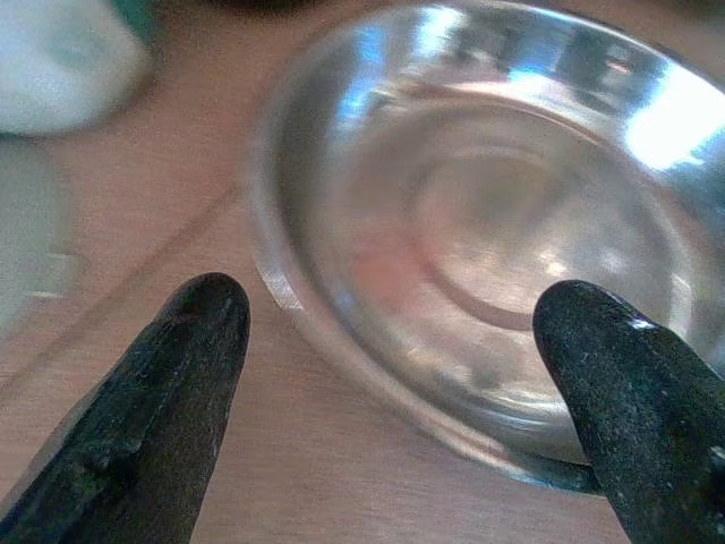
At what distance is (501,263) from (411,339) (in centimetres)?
4.2

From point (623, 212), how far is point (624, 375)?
11.2 centimetres

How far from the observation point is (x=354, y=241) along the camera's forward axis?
0.476 feet

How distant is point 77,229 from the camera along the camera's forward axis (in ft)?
0.452

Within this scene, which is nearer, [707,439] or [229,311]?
[707,439]

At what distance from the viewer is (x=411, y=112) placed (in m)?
0.177

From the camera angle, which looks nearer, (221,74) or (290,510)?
(290,510)

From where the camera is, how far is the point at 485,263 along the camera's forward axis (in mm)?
147

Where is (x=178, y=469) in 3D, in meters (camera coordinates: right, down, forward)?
(-0.027, 0.029, 0.065)

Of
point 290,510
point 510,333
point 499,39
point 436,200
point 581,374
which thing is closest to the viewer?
point 581,374

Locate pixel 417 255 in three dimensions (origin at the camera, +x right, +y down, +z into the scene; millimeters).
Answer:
(16, -5, 146)

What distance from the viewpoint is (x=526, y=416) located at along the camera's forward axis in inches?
4.80

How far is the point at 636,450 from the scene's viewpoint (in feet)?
0.226

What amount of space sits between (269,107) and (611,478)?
0.421 ft

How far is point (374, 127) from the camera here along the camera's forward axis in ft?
0.560

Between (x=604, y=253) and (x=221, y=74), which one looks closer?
(x=604, y=253)

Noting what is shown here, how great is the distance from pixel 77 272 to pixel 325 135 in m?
0.089

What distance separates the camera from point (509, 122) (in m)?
0.180

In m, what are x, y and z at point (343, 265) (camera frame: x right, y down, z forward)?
(-0.007, -0.001, 0.140)

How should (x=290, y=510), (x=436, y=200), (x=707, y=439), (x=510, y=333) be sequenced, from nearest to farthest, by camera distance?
(x=707, y=439) < (x=290, y=510) < (x=510, y=333) < (x=436, y=200)

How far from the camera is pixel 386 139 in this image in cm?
16.9

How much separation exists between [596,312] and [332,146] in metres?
0.106
